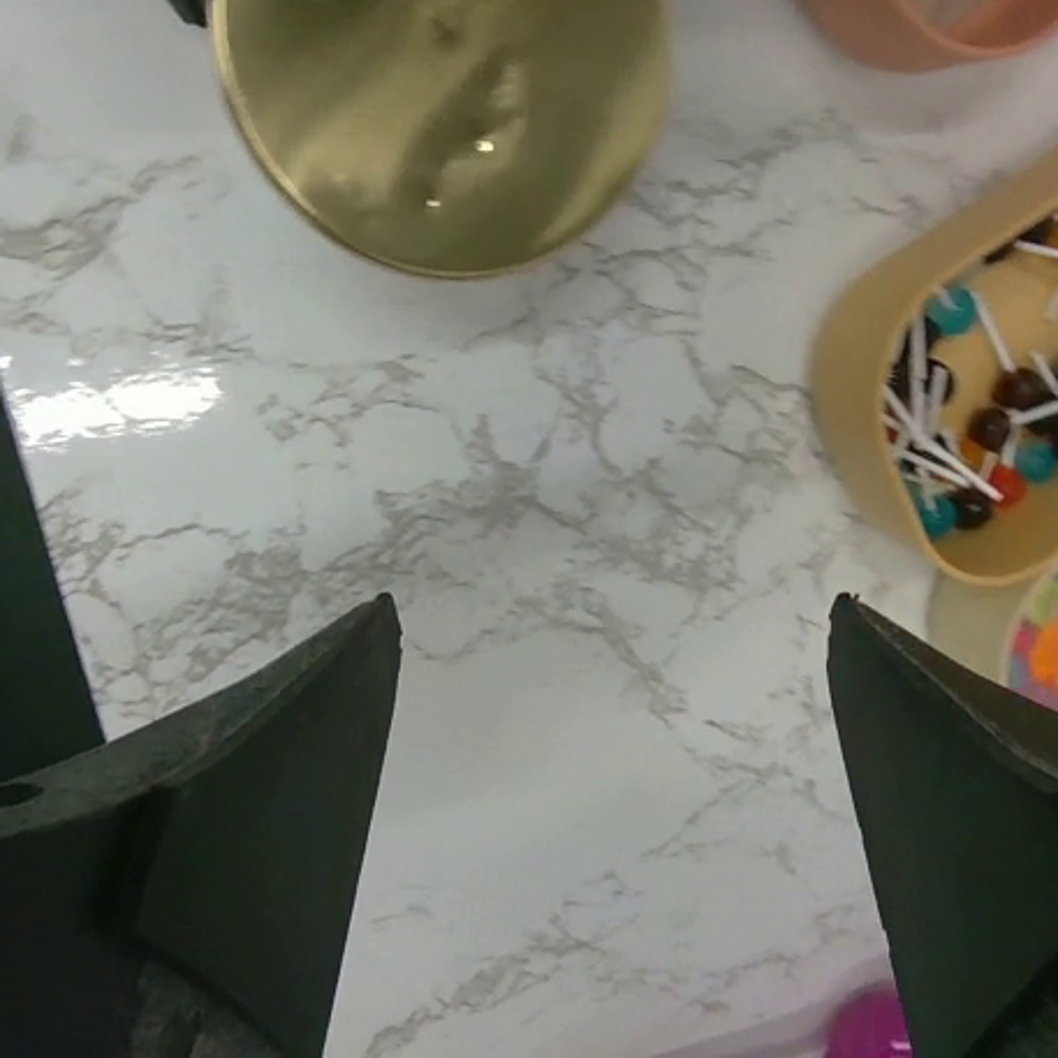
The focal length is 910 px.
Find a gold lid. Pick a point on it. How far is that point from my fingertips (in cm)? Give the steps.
Where the fingertips would meet: pixel (611, 631), depth ≈ 14.9 cm
Gold lid: pixel (454, 107), depth ≈ 16.8 cm
Forward = object depth − fingertip depth = 16.8 − 14.9 = 1.9 cm
Right of the fingertips ≈ -2.9 cm
Down from the fingertips ≈ -9.4 cm
Total distance = √(forward² + right² + down²) = √(1.9² + (-2.9)² + (-9.4)²) = 10.0 cm
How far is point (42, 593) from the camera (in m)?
0.231
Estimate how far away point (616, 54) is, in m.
0.173
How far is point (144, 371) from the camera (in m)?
0.221
